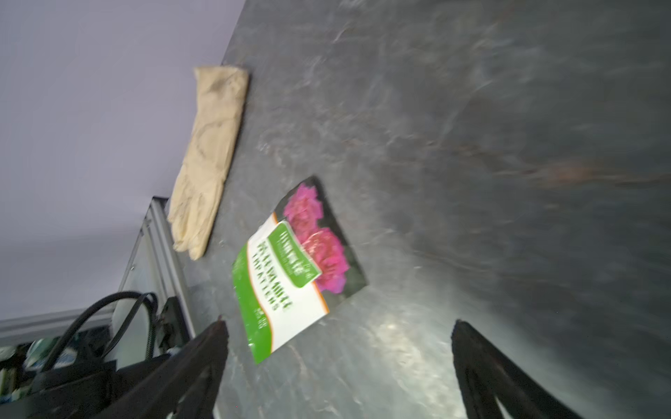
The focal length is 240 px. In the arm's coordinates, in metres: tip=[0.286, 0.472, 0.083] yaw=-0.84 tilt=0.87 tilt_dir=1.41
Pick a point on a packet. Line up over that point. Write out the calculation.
Packet: at (290, 267)
Going straight down, the gripper lands at: (402, 306)
Error right in the picture ≈ -0.100 m
Error up in the picture ≈ 0.017 m
Picture right, in the arm's axes = (cos(yaw), sin(yaw)) = (cos(-0.84), sin(-0.84)) = (0.667, -0.745)
Picture up, in the arm's axes = (-sin(yaw), cos(yaw)) = (0.745, 0.667)
Move = error right × picture right + error up × picture up = -0.100 × (0.667, -0.745) + 0.017 × (0.745, 0.667) = (-0.054, 0.086) m
Goal = tip + move = (0.286, 0.472) + (-0.054, 0.086) = (0.232, 0.558) m
Distance to move = √((-0.054)² + 0.086²) = 0.102 m
Lined up to begin with (within 0.02 m)? 0.102 ≥ 0.02, so no
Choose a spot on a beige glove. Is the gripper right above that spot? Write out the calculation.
Beige glove: at (207, 156)
Going straight down, the gripper lands at: (402, 306)
Error right in the picture ≈ -0.259 m
Error up in the picture ≈ 0.144 m
Picture right, in the arm's axes = (cos(yaw), sin(yaw)) = (cos(-0.84), sin(-0.84)) = (0.667, -0.745)
Picture up, in the arm's axes = (-sin(yaw), cos(yaw)) = (0.745, 0.667)
Move = error right × picture right + error up × picture up = -0.259 × (0.667, -0.745) + 0.144 × (0.745, 0.667) = (-0.065, 0.289) m
Goal = tip + move = (0.286, 0.472) + (-0.065, 0.289) = (0.221, 0.761) m
Distance to move = √((-0.065)² + 0.289²) = 0.296 m
Lined up (within 0.02 m)? 0.296 ≥ 0.02, so no
